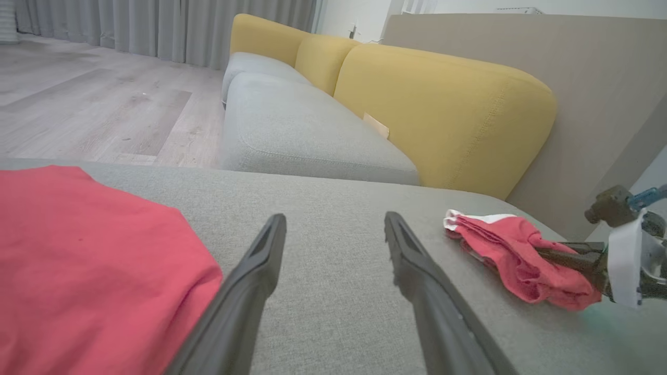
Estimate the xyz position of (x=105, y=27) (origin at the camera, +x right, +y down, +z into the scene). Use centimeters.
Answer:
(-244.4, -184.2, 256.9)

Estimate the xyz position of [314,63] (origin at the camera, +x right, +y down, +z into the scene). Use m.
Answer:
(-0.143, -1.012, 1.893)

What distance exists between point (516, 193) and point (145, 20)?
12.278 feet

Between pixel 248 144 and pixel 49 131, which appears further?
pixel 49 131

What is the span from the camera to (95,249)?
0.505ft

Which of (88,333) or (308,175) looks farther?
(308,175)

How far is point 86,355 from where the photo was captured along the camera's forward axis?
0.12 meters

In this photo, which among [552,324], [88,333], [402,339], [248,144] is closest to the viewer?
[88,333]

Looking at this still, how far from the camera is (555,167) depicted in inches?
29.84

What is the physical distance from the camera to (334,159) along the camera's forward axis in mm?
653

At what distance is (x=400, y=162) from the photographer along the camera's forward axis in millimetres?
763

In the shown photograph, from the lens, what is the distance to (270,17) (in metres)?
3.02

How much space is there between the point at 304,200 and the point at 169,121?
144.8 centimetres

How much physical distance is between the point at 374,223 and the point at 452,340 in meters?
0.29

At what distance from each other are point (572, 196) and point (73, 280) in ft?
3.36

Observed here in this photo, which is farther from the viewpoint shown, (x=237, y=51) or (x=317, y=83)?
(x=237, y=51)

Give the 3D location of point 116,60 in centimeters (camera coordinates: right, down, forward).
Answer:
(-202.8, -129.7, 228.1)

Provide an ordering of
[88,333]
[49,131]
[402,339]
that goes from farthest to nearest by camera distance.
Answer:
1. [49,131]
2. [402,339]
3. [88,333]

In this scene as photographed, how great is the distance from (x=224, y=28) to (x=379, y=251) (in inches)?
142.51

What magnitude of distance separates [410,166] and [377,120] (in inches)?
16.22

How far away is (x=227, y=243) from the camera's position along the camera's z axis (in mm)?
244

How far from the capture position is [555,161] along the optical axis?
2.489ft

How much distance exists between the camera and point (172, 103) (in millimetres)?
1663
